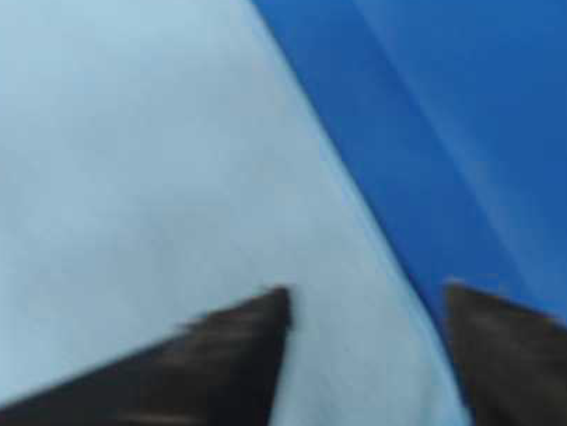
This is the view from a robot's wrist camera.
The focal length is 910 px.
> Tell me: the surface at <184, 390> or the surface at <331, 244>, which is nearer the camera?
The surface at <184, 390>
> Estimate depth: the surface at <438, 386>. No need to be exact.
About 300 millimetres
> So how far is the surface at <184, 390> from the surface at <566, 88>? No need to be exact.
About 291 millimetres
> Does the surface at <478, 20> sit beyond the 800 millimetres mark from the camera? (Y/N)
N
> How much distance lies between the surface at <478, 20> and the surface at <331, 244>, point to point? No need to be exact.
About 116 millimetres
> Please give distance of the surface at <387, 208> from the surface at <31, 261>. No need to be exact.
About 131 millimetres
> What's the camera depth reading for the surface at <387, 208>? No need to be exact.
About 334 millimetres
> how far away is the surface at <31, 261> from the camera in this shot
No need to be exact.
About 338 millimetres
